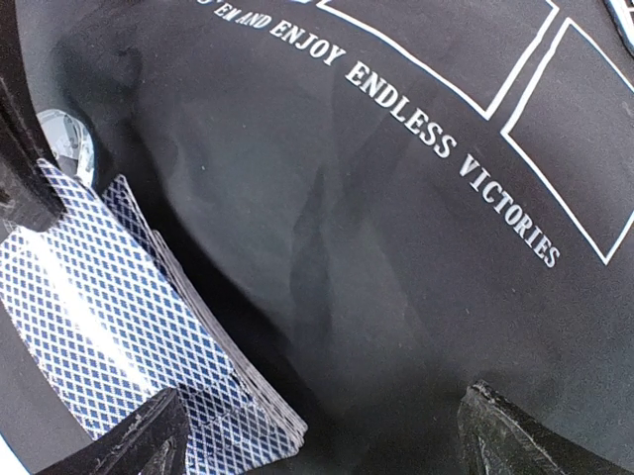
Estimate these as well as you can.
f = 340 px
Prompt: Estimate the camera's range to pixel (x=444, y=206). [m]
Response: 0.103 m

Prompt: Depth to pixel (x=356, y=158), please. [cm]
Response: 10.5 cm

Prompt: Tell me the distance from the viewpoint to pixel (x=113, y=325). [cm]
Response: 8.7 cm

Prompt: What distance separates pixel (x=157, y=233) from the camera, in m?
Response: 0.102 m

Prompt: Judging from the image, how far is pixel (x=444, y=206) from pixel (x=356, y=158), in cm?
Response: 3.2 cm

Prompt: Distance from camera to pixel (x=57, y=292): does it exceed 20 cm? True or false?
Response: false

